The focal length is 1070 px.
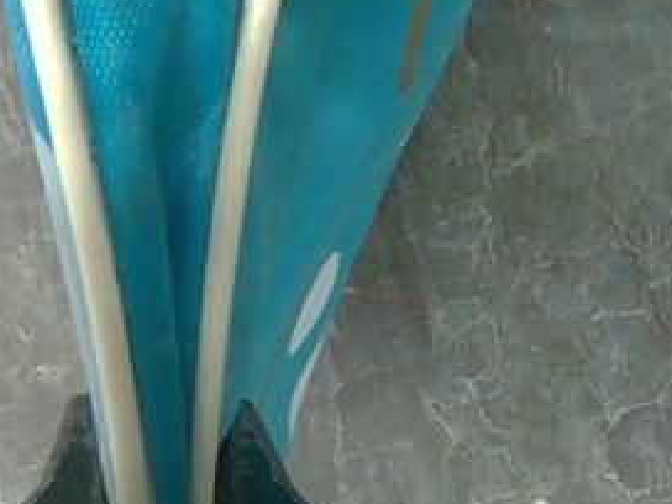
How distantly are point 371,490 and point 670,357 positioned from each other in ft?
0.311

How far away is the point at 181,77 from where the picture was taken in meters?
0.088

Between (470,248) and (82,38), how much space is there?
0.213 meters

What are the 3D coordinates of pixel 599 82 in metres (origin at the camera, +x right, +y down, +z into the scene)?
(0.061, -0.040, 0.265)

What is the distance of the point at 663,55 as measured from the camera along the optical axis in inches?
10.14

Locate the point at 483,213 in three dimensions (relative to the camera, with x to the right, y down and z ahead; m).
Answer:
(0.037, -0.010, 0.284)

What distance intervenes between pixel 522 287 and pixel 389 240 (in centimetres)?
3.8

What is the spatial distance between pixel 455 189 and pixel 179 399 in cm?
19.4

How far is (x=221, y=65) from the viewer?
0.295ft

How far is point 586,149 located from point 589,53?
23 mm

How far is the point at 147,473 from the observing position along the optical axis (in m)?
0.105

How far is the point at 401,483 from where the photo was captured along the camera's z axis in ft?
1.021

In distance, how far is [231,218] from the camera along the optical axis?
0.314 ft

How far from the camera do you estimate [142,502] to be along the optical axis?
96 mm

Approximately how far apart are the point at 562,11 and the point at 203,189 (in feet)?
0.626

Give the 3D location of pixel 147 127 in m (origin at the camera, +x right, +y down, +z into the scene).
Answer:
(-0.016, -0.010, 0.088)

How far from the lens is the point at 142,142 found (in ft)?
0.287

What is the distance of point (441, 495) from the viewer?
1.007 feet
